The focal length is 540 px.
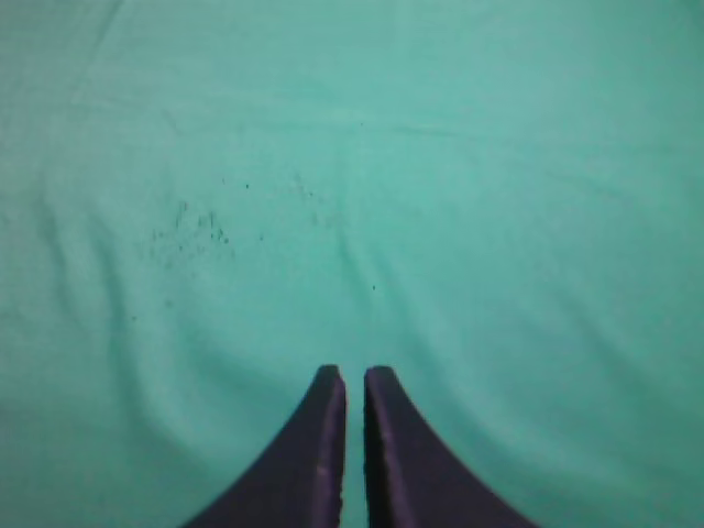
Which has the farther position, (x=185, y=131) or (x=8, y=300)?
(x=185, y=131)

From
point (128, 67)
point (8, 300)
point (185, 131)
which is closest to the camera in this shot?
point (8, 300)

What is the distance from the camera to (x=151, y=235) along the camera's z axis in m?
0.34

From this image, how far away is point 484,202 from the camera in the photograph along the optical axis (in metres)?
0.35

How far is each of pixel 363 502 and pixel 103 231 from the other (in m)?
0.23

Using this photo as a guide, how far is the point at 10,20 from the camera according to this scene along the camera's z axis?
1.524 ft

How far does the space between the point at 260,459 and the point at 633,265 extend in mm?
306

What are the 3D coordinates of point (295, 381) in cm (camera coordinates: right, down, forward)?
(-3.2, 7.4, 29.3)

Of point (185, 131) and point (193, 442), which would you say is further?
point (185, 131)

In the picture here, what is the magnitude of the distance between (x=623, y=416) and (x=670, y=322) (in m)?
0.07

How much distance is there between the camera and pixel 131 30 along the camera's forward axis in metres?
0.45

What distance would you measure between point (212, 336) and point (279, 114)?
0.574ft

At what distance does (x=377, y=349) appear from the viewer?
30.1cm

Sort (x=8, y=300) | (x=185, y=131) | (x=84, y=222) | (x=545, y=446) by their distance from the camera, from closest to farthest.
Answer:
1. (x=545, y=446)
2. (x=8, y=300)
3. (x=84, y=222)
4. (x=185, y=131)

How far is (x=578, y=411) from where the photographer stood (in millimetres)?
282

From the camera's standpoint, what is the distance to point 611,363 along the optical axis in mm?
294

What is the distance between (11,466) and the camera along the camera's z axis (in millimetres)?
275

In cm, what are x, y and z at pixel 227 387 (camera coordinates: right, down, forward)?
(-6.9, 7.7, 29.2)

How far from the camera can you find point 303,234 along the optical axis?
34.2 centimetres

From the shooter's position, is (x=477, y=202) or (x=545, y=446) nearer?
(x=545, y=446)

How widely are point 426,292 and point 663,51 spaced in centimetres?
29.1

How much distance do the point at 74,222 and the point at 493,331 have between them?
27.1 cm

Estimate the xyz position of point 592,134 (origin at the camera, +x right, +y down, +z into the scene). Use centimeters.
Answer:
(16.7, -7.7, 38.2)
